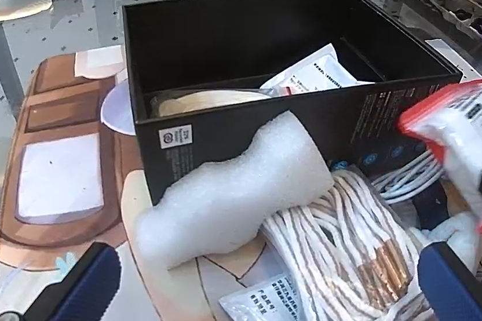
Question: Would the white packet @ (473,126) get closer to the centre if the camera's view shifted right?
Answer: yes

Question: To crop away whatever lies beyond the white packet @ (473,126), on the side opposite the white foam block @ (215,210), which edge of the image would you trim, left or right?
Answer: right

